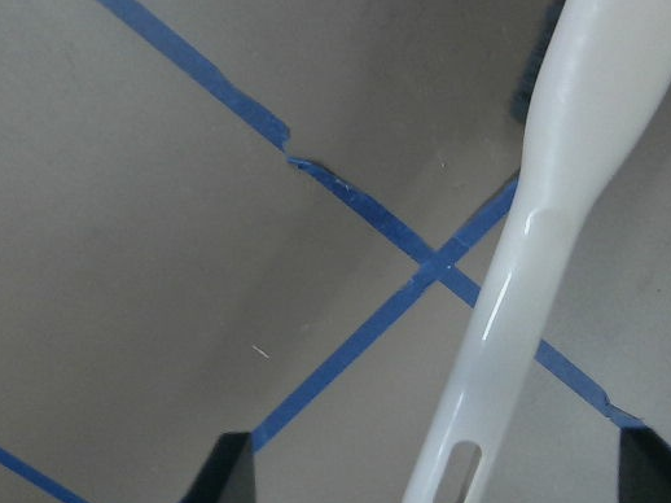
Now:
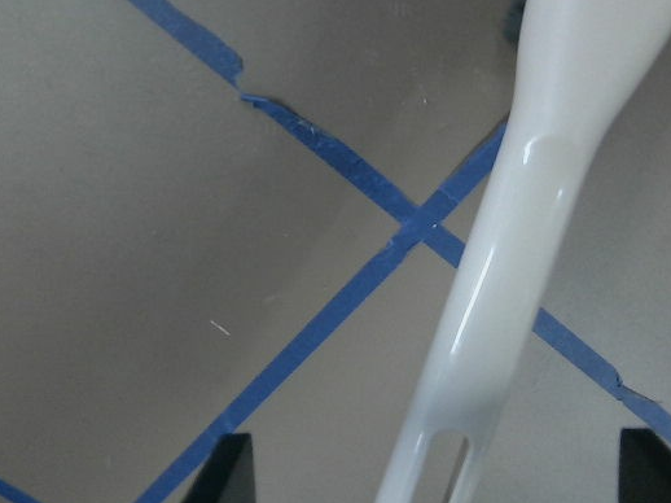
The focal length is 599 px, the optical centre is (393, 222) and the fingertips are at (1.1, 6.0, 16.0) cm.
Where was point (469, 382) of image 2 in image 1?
[482, 403]
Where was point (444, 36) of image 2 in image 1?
[460, 113]
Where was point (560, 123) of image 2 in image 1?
[557, 198]
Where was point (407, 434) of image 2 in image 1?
[430, 446]
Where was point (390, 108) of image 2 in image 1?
[413, 169]
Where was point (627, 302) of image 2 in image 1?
[614, 333]
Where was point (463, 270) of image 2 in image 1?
[476, 313]
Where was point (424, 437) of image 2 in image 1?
[445, 446]
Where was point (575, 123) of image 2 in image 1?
[570, 197]
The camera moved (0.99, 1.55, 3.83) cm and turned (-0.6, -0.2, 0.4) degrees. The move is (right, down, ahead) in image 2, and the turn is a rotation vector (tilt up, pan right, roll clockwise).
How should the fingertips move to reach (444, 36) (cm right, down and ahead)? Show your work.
In image 1: (460, 113)
Lens distortion: small
Without the rotation = (460, 113) rotated by (0.6, 0.2, -0.4) degrees = (461, 106)
Parallax in y = 106 - 36 = 70 px
Pixels from centre = 106 - 222 = -116 px
Depth = (focal length × move down - pixels from centre × move ahead) / parallax = (599 × 1.55 - (-116) × 3.83) / 70 = (928.45 - (-444.28)) / 70 = 1372.73 / 70 = 19.6 cm
Right of the camera = (x - centre x) × depth / focal length = (444 - 393) × 19.6 / 599 = 1.7 cm
Down from the camera = (y - centre y) × depth / focal length = (36 - 222) × 19.6 / 599 = -6.1 cm
From the fingertips = (right, down, depth) - fingertips = (1.7, -6.1, 19.6) - (1.1, 6.0, 16.0) = (0.6, -12.1, 3.6) cm
Between the fingers? no
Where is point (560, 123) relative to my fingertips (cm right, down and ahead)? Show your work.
In image 1: (557, 198)
Lens distortion: small
Without the rotation = (557, 198) rotated by (0.6, 0.2, -0.4) degrees = (559, 191)
Parallax in y = 191 - 123 = 68 px
Pixels from centre = 191 - 222 = -31 px
Depth = (focal length × move down - pixels from centre × move ahead) / parallax = (599 × 1.55 - (-31) × 3.83) / 68 = (928.45 - (-118.73)) / 68 = 1047.18 / 68 = 15.4 cm
Right of the camera = (x - centre x) × depth / focal length = (560 - 393) × 15.4 / 599 = 4.3 cm
Down from the camera = (y - centre y) × depth / focal length = (123 - 222) × 15.4 / 599 = -2.5 cm
From the fingertips = (right, down, depth) - fingertips = (4.3, -2.5, 15.4) - (1.1, 6.0, 16.0) = (3.2, -8.5, -0.6) cm
Between the fingers? no
